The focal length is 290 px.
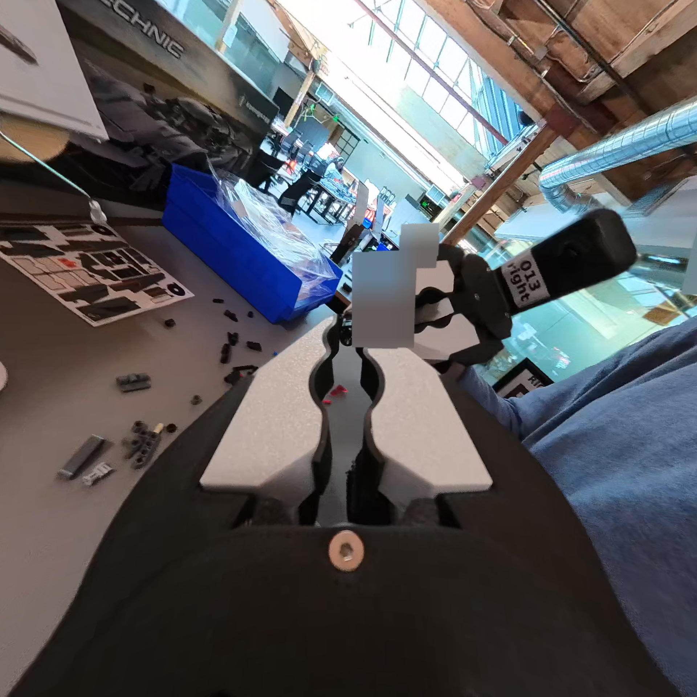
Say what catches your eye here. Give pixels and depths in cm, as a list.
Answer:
- blue bin (233,257): 48.2 cm
- grey table (56,377): 24.3 cm
- sticker sheet (87,271): 34.0 cm

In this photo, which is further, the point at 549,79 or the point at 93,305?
the point at 549,79

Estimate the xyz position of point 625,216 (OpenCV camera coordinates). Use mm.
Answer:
(3091, -1472, 3261)

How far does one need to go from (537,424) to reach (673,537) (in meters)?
0.20

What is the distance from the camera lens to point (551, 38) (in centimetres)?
291.4

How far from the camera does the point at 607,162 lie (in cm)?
249.8

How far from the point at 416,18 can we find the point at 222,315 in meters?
6.51

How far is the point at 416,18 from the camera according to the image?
4.46 metres

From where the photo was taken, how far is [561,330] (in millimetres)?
3502

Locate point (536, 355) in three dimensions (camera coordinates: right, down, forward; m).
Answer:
(2.272, 0.081, 3.529)

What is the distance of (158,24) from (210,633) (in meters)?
0.58

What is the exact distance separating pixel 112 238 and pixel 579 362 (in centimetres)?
383.0

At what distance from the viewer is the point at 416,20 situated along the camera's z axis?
14.693ft

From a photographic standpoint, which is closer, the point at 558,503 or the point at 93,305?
the point at 558,503

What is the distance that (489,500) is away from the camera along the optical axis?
0.198 ft

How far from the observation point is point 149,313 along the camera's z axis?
35.4 centimetres

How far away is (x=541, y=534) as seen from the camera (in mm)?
55
